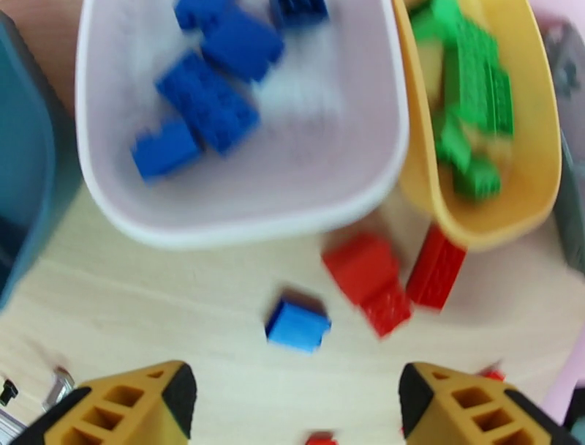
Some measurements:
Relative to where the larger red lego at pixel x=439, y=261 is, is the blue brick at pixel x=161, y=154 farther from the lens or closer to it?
closer
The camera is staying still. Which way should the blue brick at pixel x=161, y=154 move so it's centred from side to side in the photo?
right
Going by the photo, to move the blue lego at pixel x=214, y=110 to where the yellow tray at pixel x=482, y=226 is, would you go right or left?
right
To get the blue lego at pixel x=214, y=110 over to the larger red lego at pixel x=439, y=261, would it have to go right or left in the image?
right
